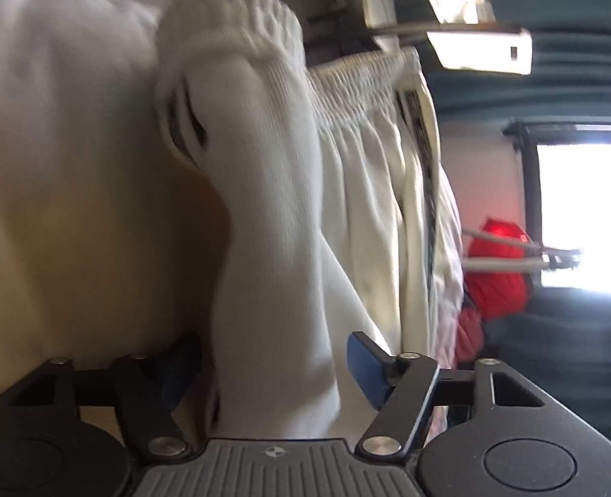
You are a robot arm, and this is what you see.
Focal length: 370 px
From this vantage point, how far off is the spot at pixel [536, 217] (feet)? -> The camera is 5.2 feet from the spot at pixel [536, 217].
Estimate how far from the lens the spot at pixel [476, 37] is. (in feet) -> Somewhere near 3.1 feet.
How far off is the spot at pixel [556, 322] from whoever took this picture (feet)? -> Roughly 4.9 feet from the viewpoint.
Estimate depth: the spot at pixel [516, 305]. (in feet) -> Looks like 4.4 feet.
